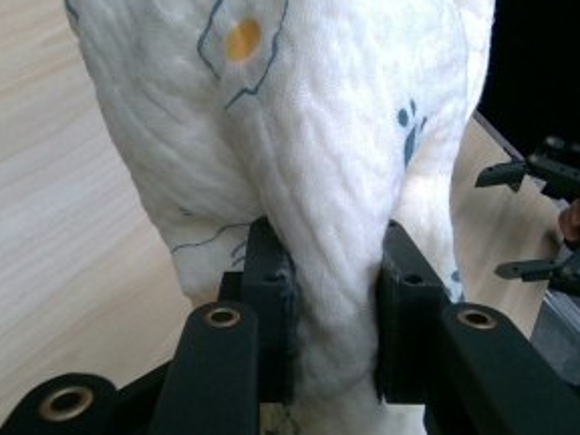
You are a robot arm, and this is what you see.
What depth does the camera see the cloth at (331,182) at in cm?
It's 8.0 centimeters away.
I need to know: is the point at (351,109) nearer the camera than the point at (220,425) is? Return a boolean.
False
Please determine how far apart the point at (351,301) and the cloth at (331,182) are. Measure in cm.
I get 2.3 centimeters.
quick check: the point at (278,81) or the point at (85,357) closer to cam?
The nearer one is the point at (278,81).
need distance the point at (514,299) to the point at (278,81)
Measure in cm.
About 39.1 centimeters apart.
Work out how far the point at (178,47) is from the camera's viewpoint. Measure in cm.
It's roughly 8.6 centimeters from the lens.
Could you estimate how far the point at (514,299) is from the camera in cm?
39.6 centimeters from the camera.
